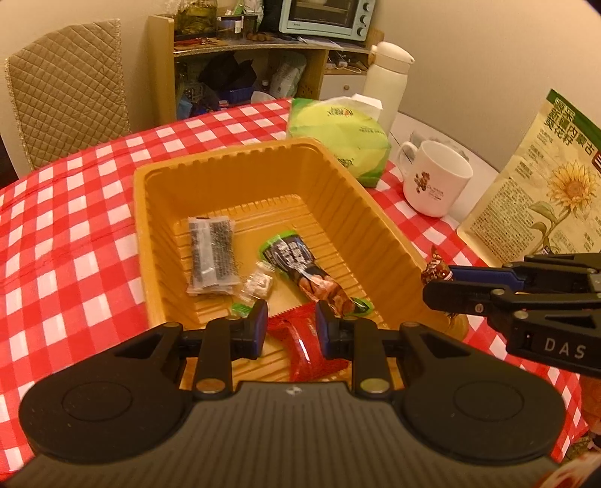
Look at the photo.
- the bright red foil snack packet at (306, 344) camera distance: 7.8 inches
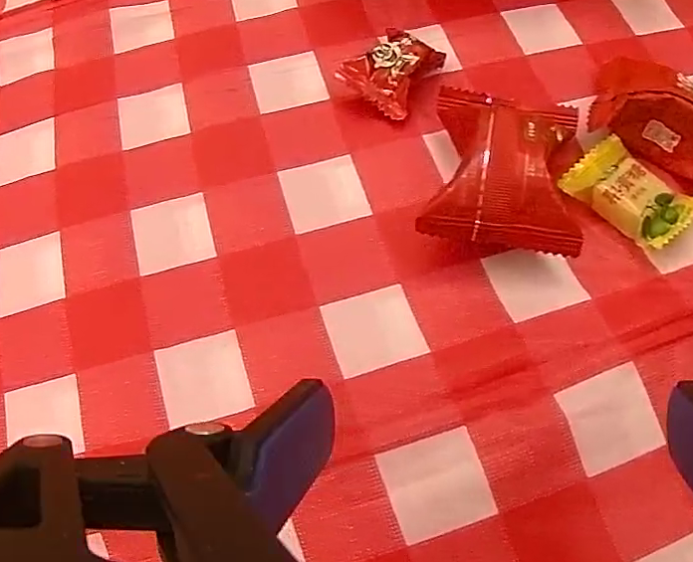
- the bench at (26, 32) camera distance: 12.1 inches
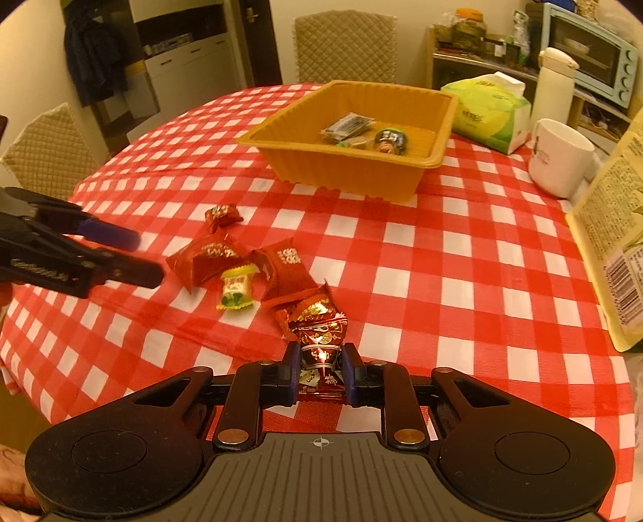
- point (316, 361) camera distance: 5.2 inches
